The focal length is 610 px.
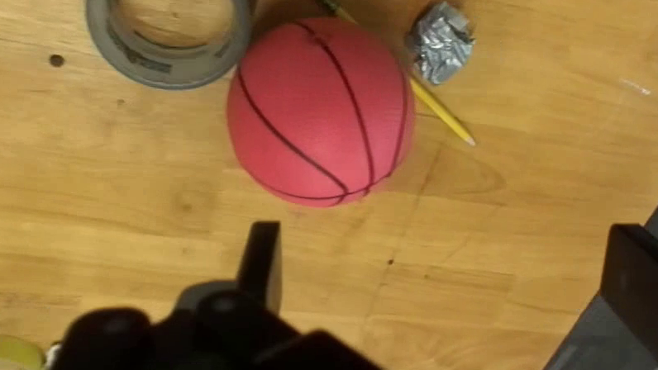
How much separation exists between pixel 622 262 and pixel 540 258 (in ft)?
1.473

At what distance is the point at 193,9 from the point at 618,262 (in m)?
0.317

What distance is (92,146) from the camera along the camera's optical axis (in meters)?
0.445

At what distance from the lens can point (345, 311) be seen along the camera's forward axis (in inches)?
23.15

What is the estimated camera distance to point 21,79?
0.407m

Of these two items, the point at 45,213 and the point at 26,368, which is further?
the point at 26,368

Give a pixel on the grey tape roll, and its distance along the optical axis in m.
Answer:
(170, 7), 0.389 m

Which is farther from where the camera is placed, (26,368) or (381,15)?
(26,368)

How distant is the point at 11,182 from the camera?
1.492ft

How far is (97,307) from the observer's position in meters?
0.542

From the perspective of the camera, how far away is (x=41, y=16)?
1.257ft

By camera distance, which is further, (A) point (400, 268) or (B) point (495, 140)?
(A) point (400, 268)

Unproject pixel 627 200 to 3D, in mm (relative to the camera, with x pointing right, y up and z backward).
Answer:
(269, -14, -548)

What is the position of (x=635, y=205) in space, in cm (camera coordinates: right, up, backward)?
(27.9, -1.8, -55.2)

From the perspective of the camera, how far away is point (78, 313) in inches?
21.44

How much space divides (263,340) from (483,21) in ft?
1.213

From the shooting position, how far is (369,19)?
412 mm

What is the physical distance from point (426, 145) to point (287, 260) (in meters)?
0.160
